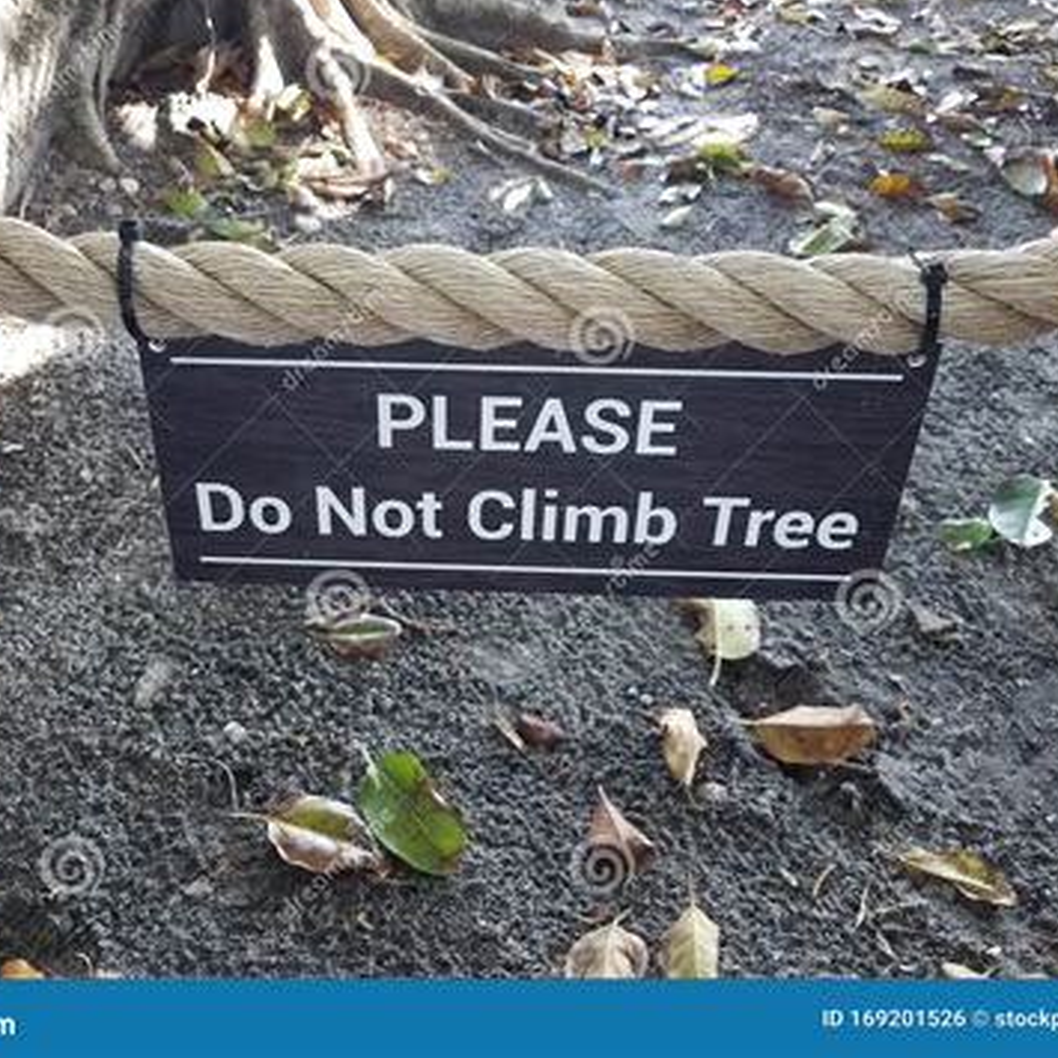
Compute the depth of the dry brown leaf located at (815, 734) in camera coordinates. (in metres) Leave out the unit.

1.261

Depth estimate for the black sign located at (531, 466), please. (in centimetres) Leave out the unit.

86.9

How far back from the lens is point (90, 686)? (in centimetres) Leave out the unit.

128.9

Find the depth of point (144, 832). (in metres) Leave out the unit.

1.200

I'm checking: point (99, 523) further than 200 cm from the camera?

No.

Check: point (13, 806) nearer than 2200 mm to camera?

Yes.

